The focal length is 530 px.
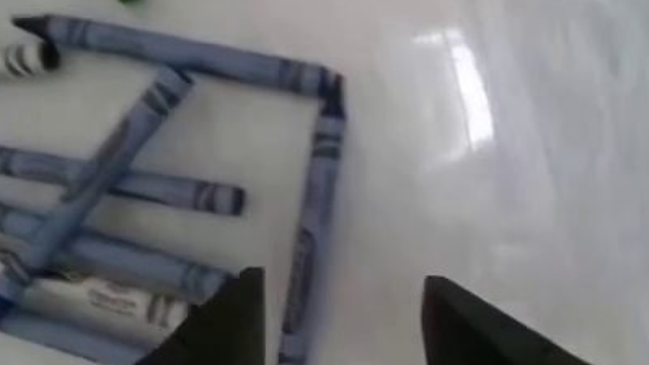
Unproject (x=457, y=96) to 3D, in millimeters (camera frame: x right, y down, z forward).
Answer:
(36, -23, 145)

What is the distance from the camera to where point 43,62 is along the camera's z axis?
149 mm

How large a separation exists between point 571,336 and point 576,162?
0.152 feet

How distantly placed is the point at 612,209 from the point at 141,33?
13.7 centimetres

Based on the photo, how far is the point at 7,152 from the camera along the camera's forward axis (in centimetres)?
15.0

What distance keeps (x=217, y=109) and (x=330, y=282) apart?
0.058 meters

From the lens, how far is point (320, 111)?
0.478ft

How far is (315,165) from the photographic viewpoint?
0.145m

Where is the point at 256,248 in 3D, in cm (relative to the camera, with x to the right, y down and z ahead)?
(-1.9, 1.9, 14.7)

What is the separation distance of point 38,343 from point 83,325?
0.014 metres

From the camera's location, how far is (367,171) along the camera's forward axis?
0.480ft

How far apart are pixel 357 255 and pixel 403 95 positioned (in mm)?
45

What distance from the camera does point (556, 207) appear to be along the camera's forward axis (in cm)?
14.3

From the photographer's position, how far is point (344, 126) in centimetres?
14.6

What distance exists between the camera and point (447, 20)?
14.6 cm

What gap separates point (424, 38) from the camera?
5.76 inches

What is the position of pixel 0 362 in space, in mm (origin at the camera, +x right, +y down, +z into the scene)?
(-97, 54, 150)

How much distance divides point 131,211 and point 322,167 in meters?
0.056
